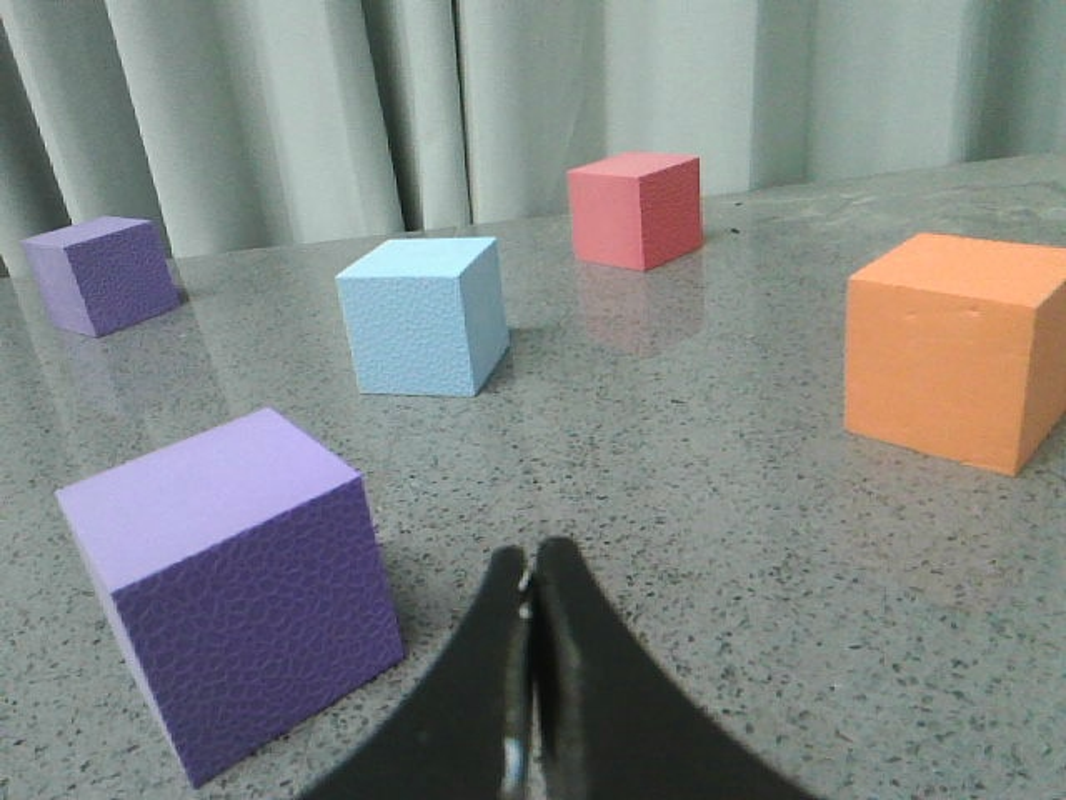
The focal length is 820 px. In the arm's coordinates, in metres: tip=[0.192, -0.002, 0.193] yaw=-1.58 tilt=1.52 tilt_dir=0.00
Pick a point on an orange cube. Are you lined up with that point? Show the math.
Orange cube: at (956, 317)
Going straight down, the gripper lands: below the picture
Gap right in the picture ≈ 0.133 m
Gap up in the picture ≈ 0.160 m
Picture right, in the arm's axes = (cos(yaw), sin(yaw)) = (cos(-1.58), sin(-1.58)) = (-0.009, -1.000)
Picture up, in the arm's axes = (-sin(yaw), cos(yaw)) = (1.000, -0.009)
Move = gap right × picture right + gap up × picture up = 0.133 × (-0.009, -1.000) + 0.160 × (1.000, -0.009) = (0.159, -0.134) m
New position = tip + move = (0.192, -0.002) + (0.159, -0.134) = (0.351, -0.136) m
Length of the move = √(0.159² + (-0.134)²) = 0.208 m
Lined up (within 0.02 m)? 0.208 ≥ 0.02, so no
